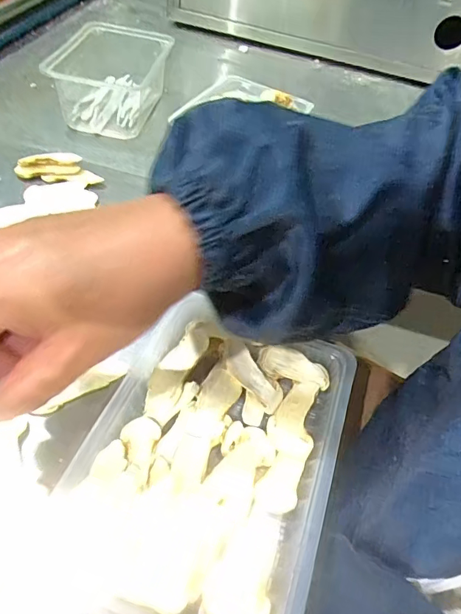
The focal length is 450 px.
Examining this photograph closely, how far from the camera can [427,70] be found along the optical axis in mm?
733

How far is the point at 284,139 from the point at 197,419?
0.183 metres

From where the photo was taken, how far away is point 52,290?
182 mm

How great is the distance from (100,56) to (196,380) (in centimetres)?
47.8

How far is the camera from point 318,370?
0.335 metres

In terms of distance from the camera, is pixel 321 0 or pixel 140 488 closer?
pixel 140 488

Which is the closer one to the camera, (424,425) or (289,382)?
(424,425)

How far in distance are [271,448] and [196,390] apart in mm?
64

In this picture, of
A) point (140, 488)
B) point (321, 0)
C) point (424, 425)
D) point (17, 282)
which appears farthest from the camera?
point (321, 0)

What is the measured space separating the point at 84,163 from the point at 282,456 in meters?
0.360

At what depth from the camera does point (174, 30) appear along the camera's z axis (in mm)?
783

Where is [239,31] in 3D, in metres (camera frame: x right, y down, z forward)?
(0.016, -0.470, 0.765)

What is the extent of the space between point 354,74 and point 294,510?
0.738 m

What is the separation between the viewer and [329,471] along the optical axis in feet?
0.901

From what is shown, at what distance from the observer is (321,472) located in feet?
0.910

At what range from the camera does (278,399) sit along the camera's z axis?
32.1 cm

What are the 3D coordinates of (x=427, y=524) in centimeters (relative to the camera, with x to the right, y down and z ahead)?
(8.7, 9.6, 19.8)

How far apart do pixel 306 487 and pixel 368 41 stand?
3.070ft

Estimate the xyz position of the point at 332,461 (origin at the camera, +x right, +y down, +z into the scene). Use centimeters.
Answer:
(6.3, 9.6, 27.8)

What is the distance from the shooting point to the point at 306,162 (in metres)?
0.223

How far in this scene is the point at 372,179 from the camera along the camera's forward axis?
0.781 feet

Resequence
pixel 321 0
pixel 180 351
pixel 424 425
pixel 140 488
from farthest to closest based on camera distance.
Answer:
pixel 321 0 > pixel 180 351 > pixel 140 488 > pixel 424 425
